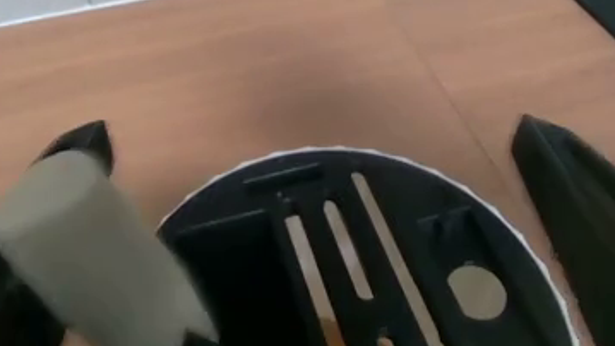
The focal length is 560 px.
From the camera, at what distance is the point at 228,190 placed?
20.4 centimetres

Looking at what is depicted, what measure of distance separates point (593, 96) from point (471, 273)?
0.37 metres

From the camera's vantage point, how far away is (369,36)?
57.2cm

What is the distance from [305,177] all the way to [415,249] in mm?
50

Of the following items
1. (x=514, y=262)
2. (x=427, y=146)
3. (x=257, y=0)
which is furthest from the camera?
(x=257, y=0)

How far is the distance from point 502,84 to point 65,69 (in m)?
0.42

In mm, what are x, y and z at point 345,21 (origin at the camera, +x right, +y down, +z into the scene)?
(40, -162, 589)

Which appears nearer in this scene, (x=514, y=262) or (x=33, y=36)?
(x=514, y=262)

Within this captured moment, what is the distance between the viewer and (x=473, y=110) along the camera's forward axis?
0.50m

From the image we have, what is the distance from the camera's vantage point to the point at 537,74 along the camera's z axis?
0.54 meters

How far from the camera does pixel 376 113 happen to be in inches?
19.69

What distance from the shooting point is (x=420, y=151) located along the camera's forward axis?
467 millimetres

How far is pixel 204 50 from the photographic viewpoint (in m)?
0.55

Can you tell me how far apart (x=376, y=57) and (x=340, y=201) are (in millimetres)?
382

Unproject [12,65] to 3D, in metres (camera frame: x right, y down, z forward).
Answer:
(-0.289, -0.105, 0.519)

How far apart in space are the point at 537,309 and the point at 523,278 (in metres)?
0.01

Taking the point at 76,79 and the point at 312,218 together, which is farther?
the point at 76,79

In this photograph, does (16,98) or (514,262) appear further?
(16,98)

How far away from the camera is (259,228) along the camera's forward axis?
0.638 ft

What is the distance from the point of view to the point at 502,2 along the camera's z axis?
2.011ft

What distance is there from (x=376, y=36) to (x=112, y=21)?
0.28 metres

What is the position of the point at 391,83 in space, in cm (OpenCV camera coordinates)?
(8.0, -8.6, 53.3)

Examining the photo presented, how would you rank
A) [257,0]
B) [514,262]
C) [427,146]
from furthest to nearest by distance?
[257,0], [427,146], [514,262]
